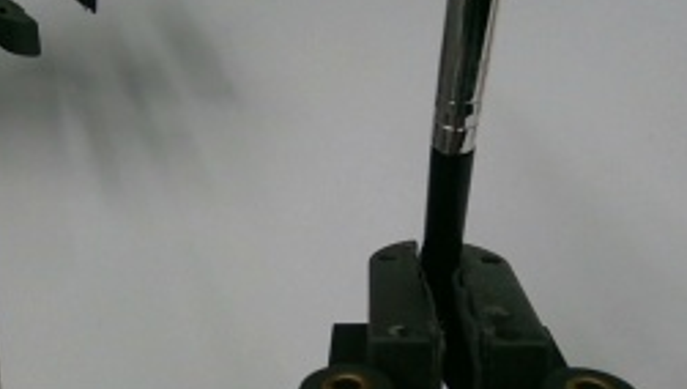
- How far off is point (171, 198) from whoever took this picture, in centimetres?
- 30.2 cm
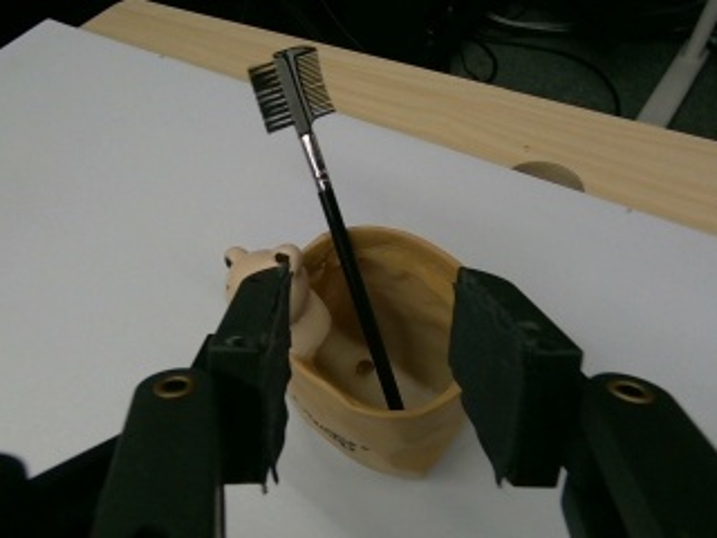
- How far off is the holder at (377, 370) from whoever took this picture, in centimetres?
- 18.5 cm
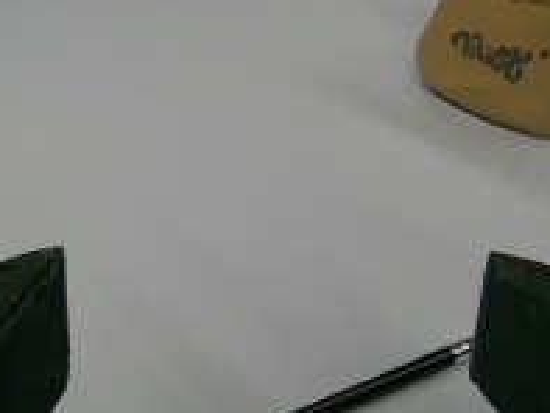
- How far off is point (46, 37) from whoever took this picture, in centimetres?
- 34.4 cm
